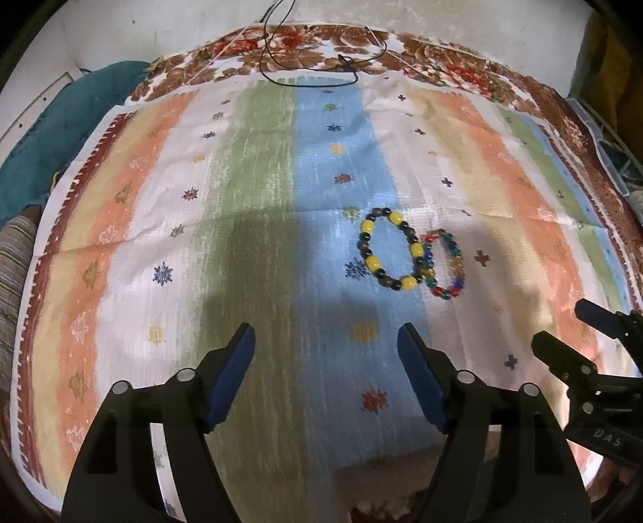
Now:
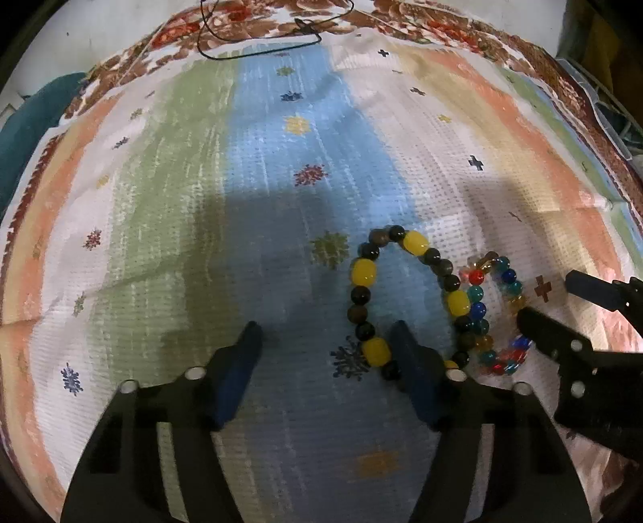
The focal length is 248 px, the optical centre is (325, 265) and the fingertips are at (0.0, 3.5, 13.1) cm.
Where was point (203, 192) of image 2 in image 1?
[279, 179]
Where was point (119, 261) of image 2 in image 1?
[216, 209]
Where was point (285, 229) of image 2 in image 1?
[328, 202]
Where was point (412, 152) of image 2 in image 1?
[403, 172]
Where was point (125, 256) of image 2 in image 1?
[221, 207]
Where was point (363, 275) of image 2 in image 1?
[367, 227]
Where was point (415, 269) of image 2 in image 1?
[394, 230]
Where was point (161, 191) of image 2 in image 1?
[250, 173]
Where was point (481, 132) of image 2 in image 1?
[457, 163]
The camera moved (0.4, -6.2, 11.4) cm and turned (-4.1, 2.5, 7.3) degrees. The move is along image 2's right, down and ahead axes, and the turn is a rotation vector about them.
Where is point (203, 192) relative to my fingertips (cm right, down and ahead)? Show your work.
Same point in image 1: (279, 179)
Lens distortion: too large to triangulate
Estimated depth ≈ 14.6 cm
Right of the camera ≈ -8.2 cm
Down from the camera ≈ -4.9 cm
Offset = (right, down, depth) − fingertips = (-8.2, -4.9, 14.6) − (0.0, 3.5, 13.1) = (-8.2, -8.4, 1.5) cm
If I closed now, would that point be between the fingertips? no
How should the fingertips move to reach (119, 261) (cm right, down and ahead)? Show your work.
Same point in image 1: (216, 209)
Lens distortion: too large to triangulate
Estimated depth ≈ 12.5 cm
Right of the camera ≈ -14.0 cm
Down from the camera ≈ -0.3 cm
Offset = (right, down, depth) − fingertips = (-14.0, -0.3, 12.5) − (0.0, 3.5, 13.1) = (-14.0, -3.8, -0.6) cm
If I closed now, would that point be between the fingertips? no
